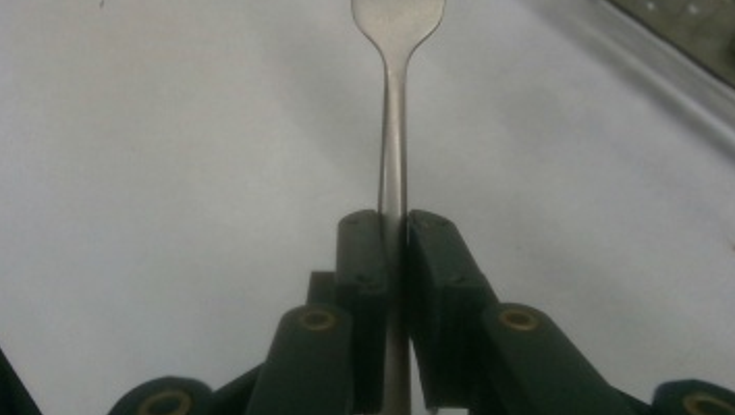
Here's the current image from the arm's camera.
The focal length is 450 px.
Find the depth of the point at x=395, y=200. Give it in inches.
3.5 in.
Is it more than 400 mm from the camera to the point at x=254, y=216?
Nope.
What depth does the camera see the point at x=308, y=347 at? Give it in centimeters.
6.1 cm.
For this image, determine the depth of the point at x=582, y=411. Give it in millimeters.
50 mm.
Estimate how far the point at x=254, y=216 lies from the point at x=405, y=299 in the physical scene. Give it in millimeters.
95 mm.
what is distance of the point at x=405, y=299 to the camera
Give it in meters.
0.088 m.
